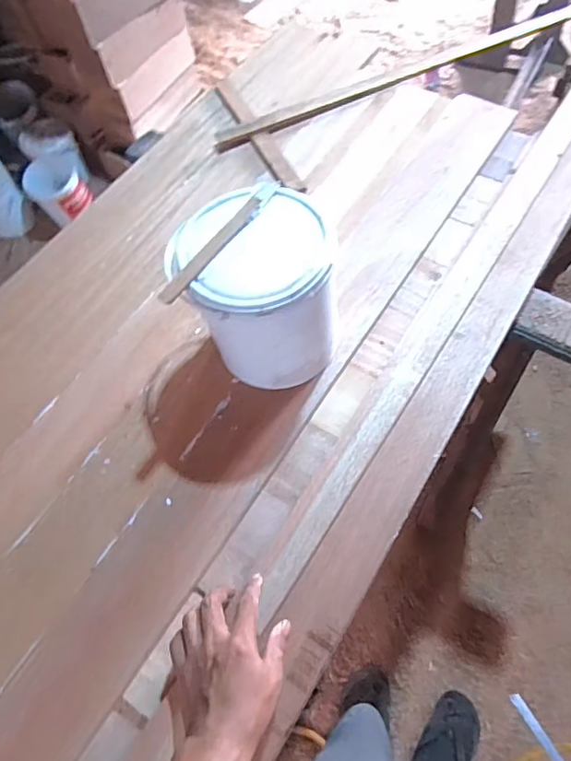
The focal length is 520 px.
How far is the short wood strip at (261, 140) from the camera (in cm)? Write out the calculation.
Endpoints: (220, 80), (296, 190)
Real size: about 24.5 cm
Apparent size = sqrt((296 - 220)^2 + (190 - 80)^2) = 134 px
Depth = focal length * real size / apparent size = 520 * 24.5 / 134 = 95.1 cm
